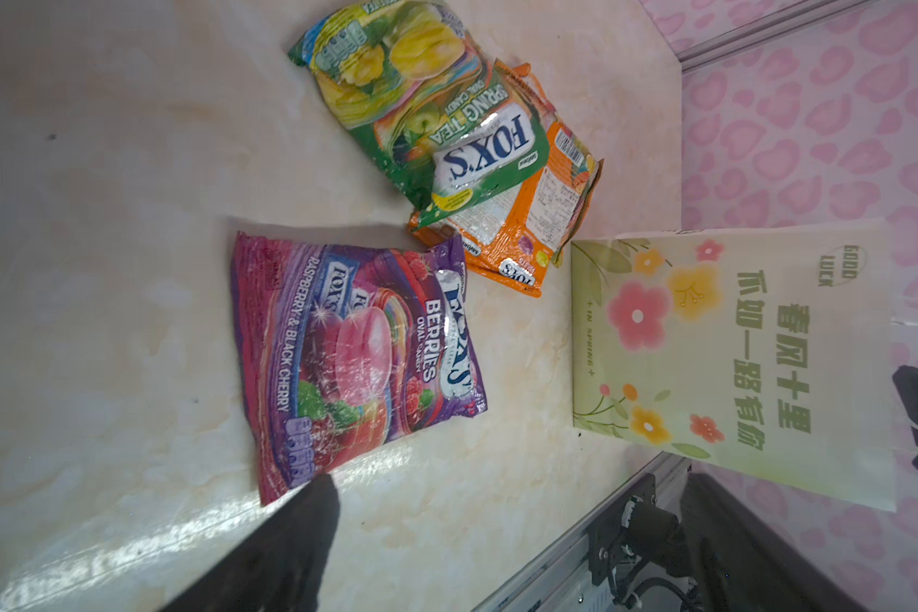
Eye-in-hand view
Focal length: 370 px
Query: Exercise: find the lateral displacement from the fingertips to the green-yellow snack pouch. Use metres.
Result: 0.057 m left.
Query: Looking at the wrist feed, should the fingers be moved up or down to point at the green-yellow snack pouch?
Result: Up.
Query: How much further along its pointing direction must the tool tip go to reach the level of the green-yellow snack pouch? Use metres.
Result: 0.202 m.
